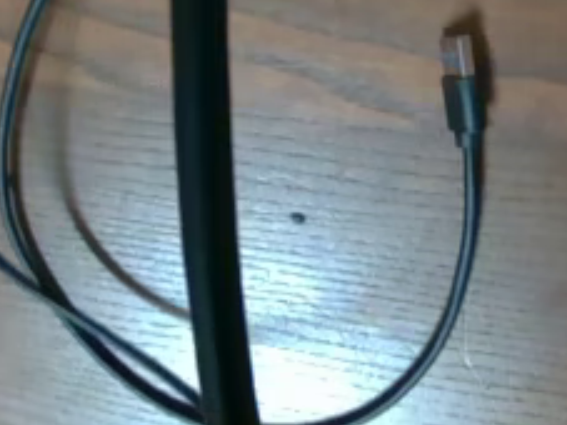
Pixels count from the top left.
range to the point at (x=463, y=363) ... 29.0 centimeters.
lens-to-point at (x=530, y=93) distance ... 25.8 centimeters.
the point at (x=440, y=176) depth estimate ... 27.2 centimeters.
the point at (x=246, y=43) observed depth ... 27.1 centimeters.
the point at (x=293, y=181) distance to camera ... 28.2 centimeters.
